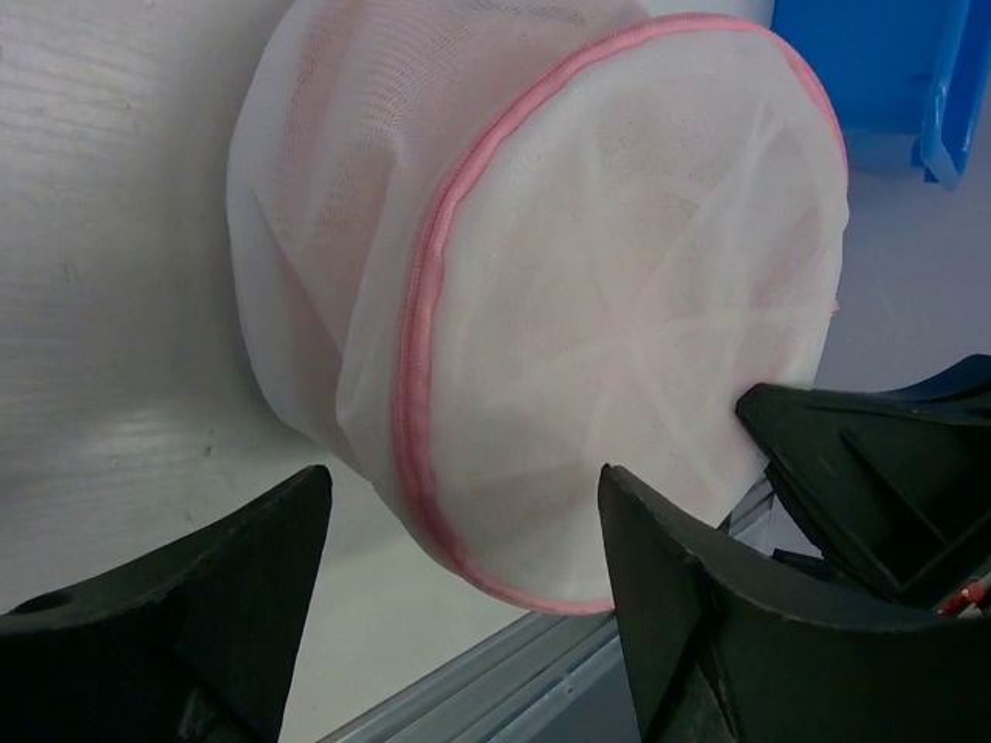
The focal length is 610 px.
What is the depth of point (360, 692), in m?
0.255
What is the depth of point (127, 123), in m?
0.146
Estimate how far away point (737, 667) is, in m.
0.071
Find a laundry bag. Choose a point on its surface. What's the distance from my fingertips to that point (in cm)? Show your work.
Where the fingertips would meet: at (472, 476), depth: about 14.8 cm
Laundry bag: at (534, 228), depth: about 12.1 cm
Ahead = object depth - fingertip depth = 12.1 - 14.8 = -2.7 cm
Right of the fingertips: about 1.4 cm
Down from the fingertips: about -5.4 cm
Total distance = sqrt(ahead^2 + right^2 + down^2) = sqrt((-2.7)^2 + 1.4^2 + (-5.4)^2) = 6.2 cm
